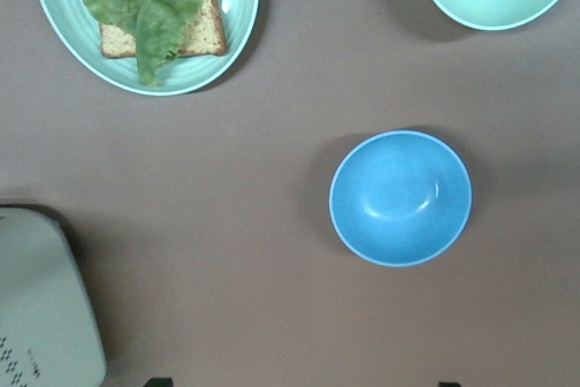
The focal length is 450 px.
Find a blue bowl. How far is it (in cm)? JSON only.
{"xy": [401, 189], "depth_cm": 46.4}
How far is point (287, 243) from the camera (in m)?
0.51
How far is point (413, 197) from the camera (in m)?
0.47
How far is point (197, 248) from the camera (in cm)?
51.0
